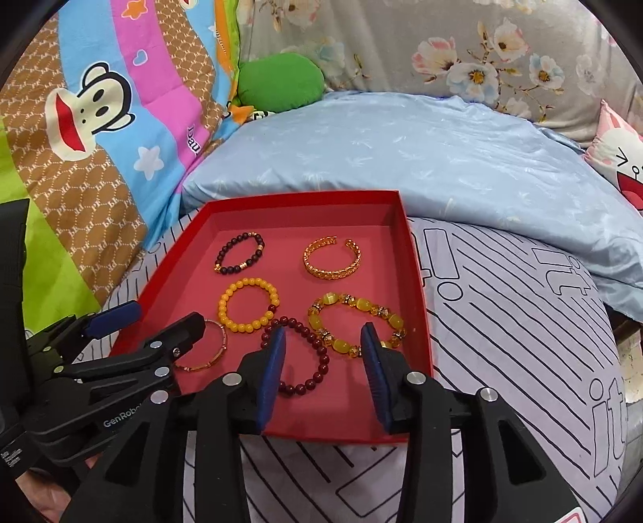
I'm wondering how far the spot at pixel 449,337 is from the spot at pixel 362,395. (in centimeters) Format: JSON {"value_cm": 8.7}
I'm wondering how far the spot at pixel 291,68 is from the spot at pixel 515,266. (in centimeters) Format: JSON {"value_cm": 96.5}
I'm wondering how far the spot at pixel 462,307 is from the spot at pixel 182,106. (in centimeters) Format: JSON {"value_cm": 59.0}
